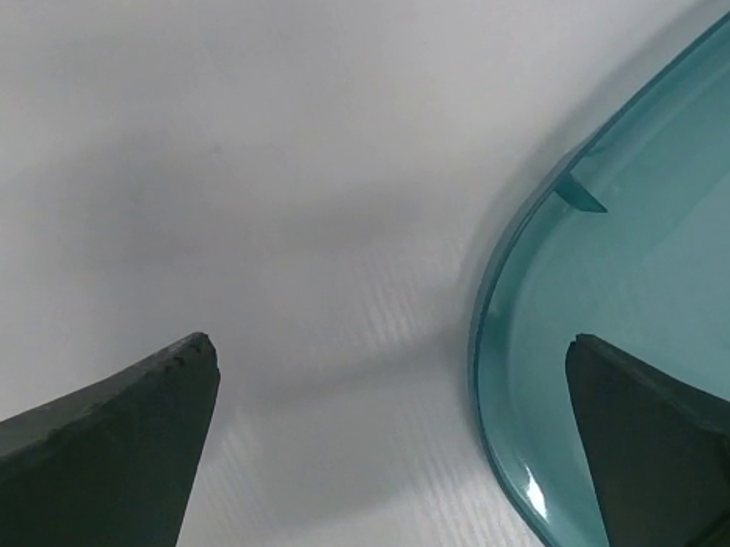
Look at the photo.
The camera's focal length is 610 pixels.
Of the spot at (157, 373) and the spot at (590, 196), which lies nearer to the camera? the spot at (157, 373)
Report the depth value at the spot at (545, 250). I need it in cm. around 18.4cm
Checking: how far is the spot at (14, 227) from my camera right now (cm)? around 17.0cm
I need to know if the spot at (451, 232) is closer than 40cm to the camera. yes
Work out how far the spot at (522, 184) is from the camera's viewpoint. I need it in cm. around 18.2cm
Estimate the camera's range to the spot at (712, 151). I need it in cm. around 18.6cm
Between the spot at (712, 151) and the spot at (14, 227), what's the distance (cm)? around 20.9cm
